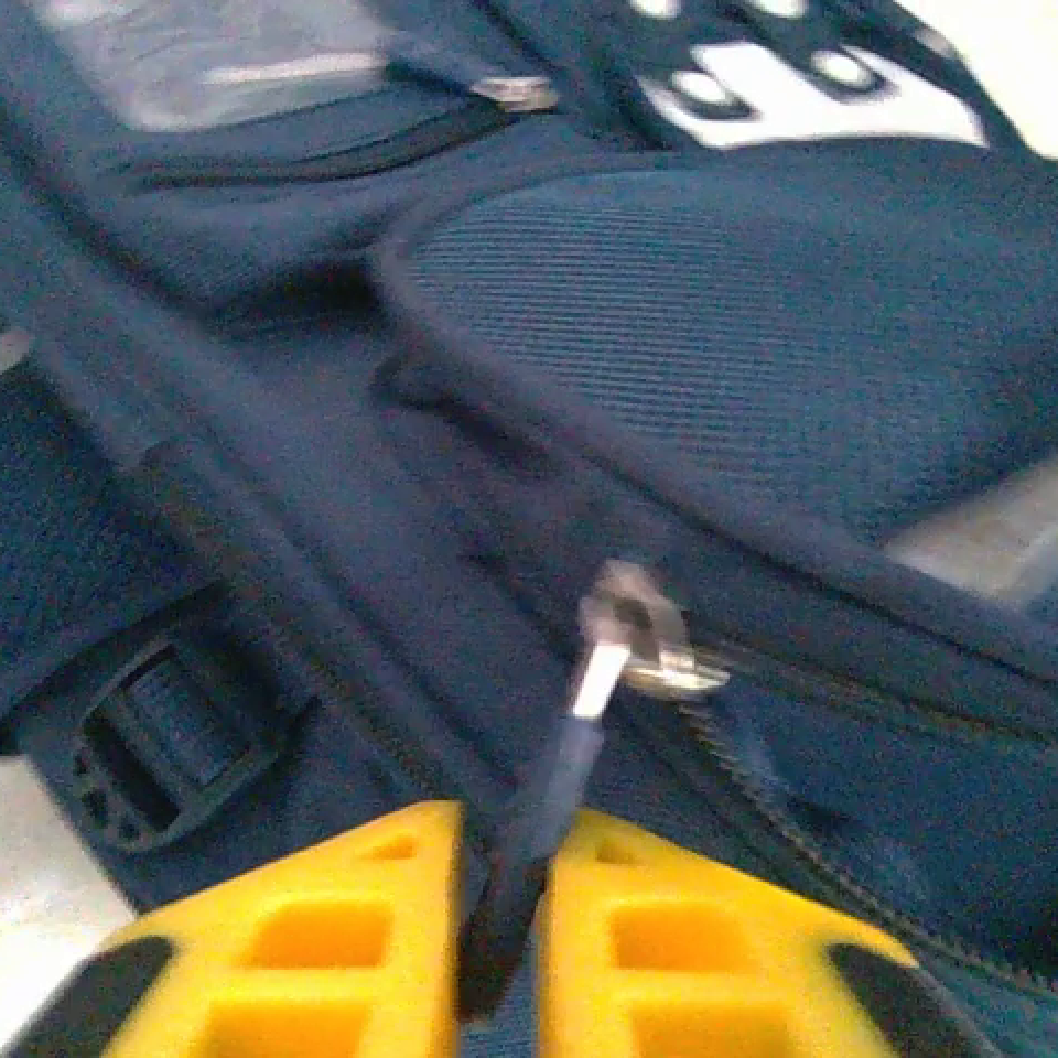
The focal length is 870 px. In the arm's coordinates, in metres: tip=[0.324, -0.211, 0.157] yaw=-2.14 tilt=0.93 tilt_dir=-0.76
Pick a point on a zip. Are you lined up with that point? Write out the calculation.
Zip: at (668, 671)
Where the gripper would land if lowered vertically: (497, 852)
Error right in the picture ≈ 0.012 m
Error up in the picture ≈ 0.016 m
Picture right, in the arm's axes = (cos(yaw), sin(yaw)) = (cos(-2.14), sin(-2.14)) = (-0.539, -0.842)
Picture up, in the arm's axes = (-sin(yaw), cos(yaw)) = (0.842, -0.539)
Move = error right · picture right + error up · picture up = 0.012 · (-0.539, -0.842) + 0.016 · (0.842, -0.539) = (0.007, -0.019) m
New position = tip + move = (0.324, -0.211) + (0.007, -0.019) = (0.331, -0.230) m
Distance to move = √(0.007² + (-0.019)²) = 0.02025 m
Lined up (within 0.02 m)? 0.02025 ≥ 0.02, so no
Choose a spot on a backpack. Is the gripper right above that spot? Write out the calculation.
Backpack: at (272, 585)
Where the gripper would land if lowered vertically: (497, 852)
Error right in the picture ≈ -0.028 m
Error up in the picture ≈ 0.040 m
Picture right, in the arm's axes = (cos(yaw), sin(yaw)) = (cos(-2.14), sin(-2.14)) = (-0.539, -0.842)
Picture up, in the arm's axes = (-sin(yaw), cos(yaw)) = (0.842, -0.539)
Move = error right · picture right + error up · picture up = -0.028 · (-0.539, -0.842) + 0.040 · (0.842, -0.539) = (0.049, 0.002) m
New position = tip + move = (0.324, -0.211) + (0.049, 0.002) = (0.373, -0.209) m
Distance to move = √(0.049² + 0.002²) = 0.049 m
Lined up (within 0.02 m)? 0.049 ≥ 0.02, so no
